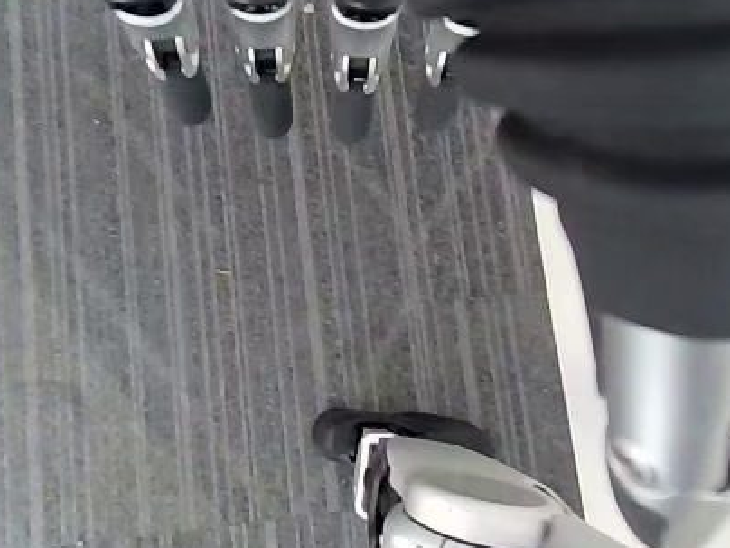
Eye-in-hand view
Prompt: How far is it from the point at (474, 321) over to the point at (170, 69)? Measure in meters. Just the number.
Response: 0.522

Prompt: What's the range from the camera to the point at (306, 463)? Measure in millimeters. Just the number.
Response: 618

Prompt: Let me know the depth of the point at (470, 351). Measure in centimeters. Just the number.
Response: 63.8

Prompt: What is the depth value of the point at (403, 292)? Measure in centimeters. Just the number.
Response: 64.1

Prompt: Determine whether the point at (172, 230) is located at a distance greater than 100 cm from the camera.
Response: no

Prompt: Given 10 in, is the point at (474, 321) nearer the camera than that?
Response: no

